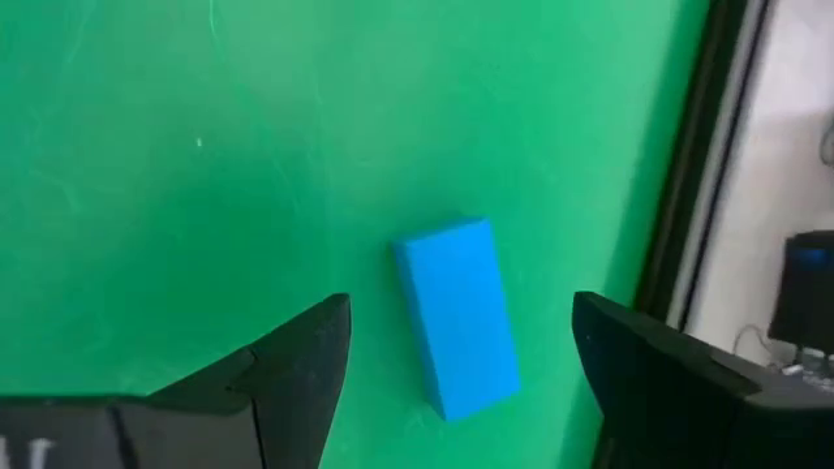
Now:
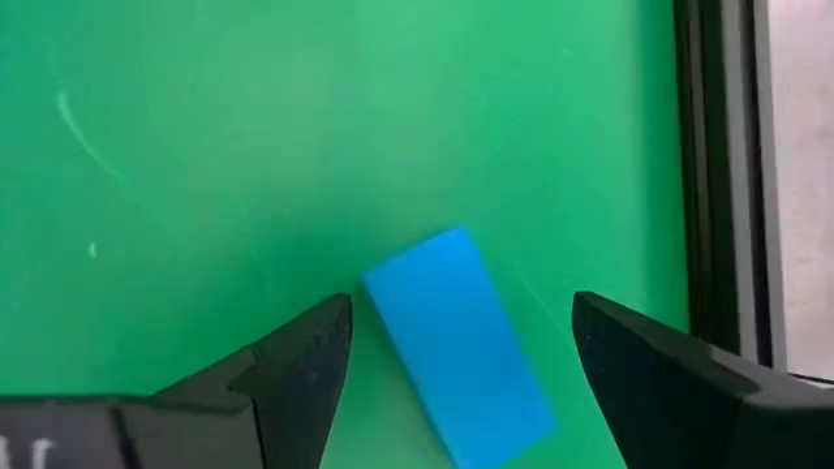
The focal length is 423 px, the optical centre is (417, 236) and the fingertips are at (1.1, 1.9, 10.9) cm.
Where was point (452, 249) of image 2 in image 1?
[475, 237]
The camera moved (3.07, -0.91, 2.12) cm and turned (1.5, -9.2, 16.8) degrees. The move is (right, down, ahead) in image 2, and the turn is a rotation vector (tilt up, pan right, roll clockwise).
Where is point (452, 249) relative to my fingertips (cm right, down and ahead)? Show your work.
Match in image 1: (475, 237)
Lens distortion: small
Corrected for the turn = (475, 237) rotated by (-1.5, 9.2, -16.8) degrees = (545, 221)
Shift in x = 545 − 452 = 93 px
Pixels from centre = 545 − 417 = 128 px
Depth = (focal length × move right − pixels from centre × move ahead) ÷ shift = (423 × 3.07 − 128 × 2.12) ÷ 93 = (1298.61 − 271.36) ÷ 93 = 1027.25 ÷ 93 = 11.0 cm
Right of the camera = (x − centre x) × depth ÷ focal length = (452 − 417) × 11.0 ÷ 423 = 0.9 cm
Down from the camera = (y − centre y) × depth ÷ focal length = (249 − 236) × 11.0 ÷ 423 = 0.3 cm
From the fingertips = (right, down, depth) − fingertips = (0.9, 0.3, 11.0) − (1.1, 1.9, 10.9) = (-0.2, -1.6, 0.1) cm
Would the fingertips close on that exact spot? maybe
